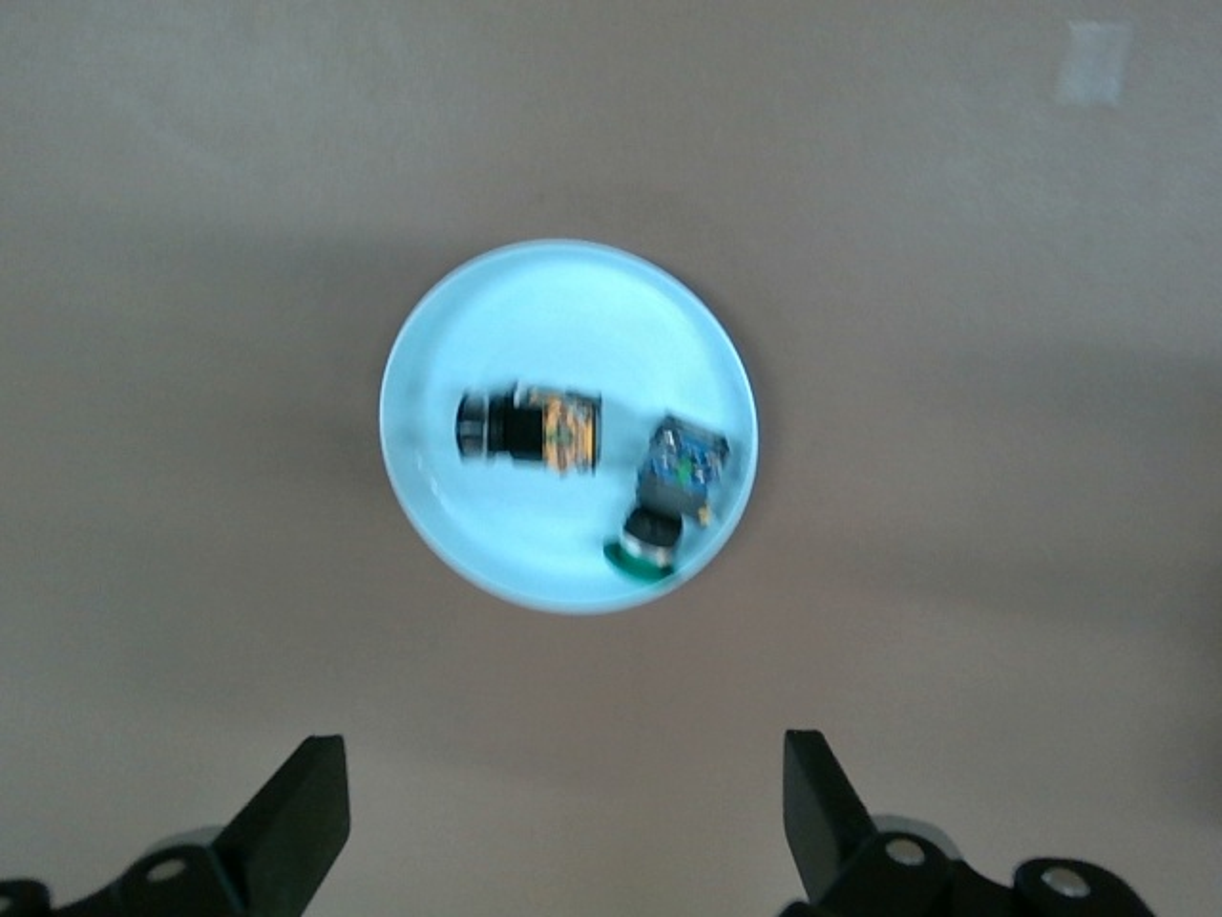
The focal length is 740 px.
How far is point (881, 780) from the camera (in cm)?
42.4
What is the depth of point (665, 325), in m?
0.35
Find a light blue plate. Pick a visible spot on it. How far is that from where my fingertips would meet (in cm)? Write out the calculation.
Where the fingertips would meet: pixel (570, 746), depth: about 16.4 cm
Light blue plate: pixel (583, 316), depth: about 35.3 cm
Forward = object depth - fingertip depth = 35.3 - 16.4 = 18.9 cm
Right of the fingertips: about -0.6 cm
Down from the fingertips: about -13.4 cm
Distance = sqrt(forward^2 + right^2 + down^2) = sqrt(18.9^2 + (-0.6)^2 + (-13.4)^2) = 23.2 cm
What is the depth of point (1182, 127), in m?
0.30
